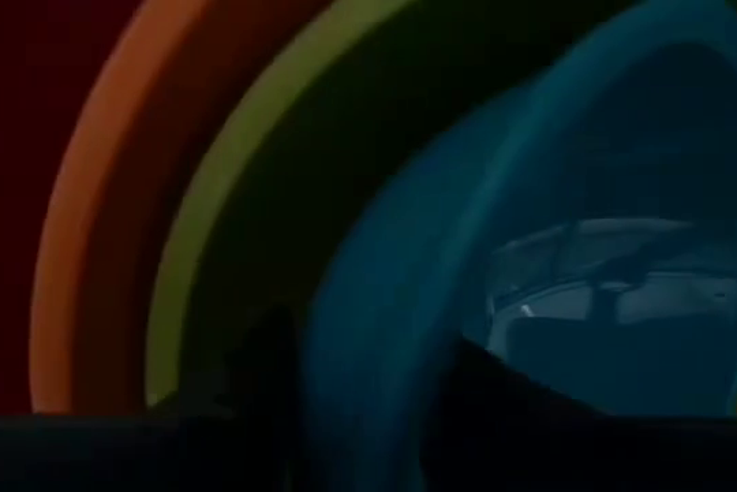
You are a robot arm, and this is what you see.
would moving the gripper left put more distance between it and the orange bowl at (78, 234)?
No
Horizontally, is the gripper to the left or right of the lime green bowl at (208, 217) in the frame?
Right
